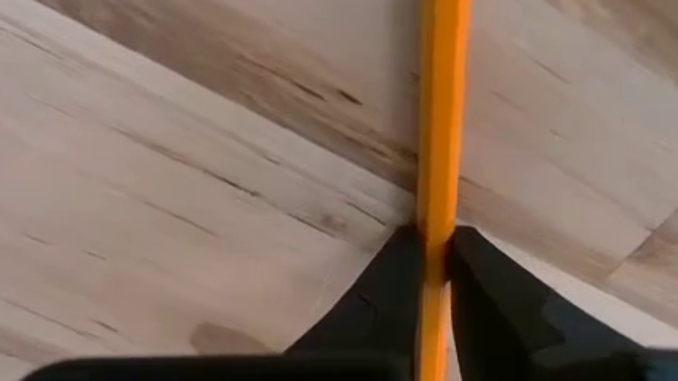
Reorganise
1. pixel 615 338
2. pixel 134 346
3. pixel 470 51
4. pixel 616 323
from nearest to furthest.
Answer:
pixel 615 338, pixel 470 51, pixel 616 323, pixel 134 346

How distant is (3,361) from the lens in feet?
0.486

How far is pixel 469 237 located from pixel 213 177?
2.08 inches

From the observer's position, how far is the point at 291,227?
0.370 ft

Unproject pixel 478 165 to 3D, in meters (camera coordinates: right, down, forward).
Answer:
(0.028, -0.005, 0.099)

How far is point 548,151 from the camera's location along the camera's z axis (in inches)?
3.76

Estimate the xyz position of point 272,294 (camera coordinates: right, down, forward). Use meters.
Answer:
(-0.015, 0.024, 0.124)

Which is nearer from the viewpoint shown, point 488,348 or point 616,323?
point 488,348

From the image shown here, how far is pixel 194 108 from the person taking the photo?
0.101m

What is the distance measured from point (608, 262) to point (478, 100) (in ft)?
0.160

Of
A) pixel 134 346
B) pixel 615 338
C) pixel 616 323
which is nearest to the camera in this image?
pixel 615 338

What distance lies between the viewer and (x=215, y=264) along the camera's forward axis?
12.1 centimetres

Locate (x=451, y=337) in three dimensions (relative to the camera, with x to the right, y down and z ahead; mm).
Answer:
(27, 35, 123)

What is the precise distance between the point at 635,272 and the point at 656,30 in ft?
0.178

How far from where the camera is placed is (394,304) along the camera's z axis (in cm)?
7.1

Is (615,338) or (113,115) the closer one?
(615,338)

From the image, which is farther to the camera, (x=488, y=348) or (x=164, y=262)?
(x=164, y=262)

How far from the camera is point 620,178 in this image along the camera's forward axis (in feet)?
0.317

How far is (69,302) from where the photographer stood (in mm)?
133

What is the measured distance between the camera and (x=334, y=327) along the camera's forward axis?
6.5 centimetres

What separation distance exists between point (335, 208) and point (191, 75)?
3.8cm

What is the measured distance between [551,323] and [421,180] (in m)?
0.040

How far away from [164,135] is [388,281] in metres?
0.055
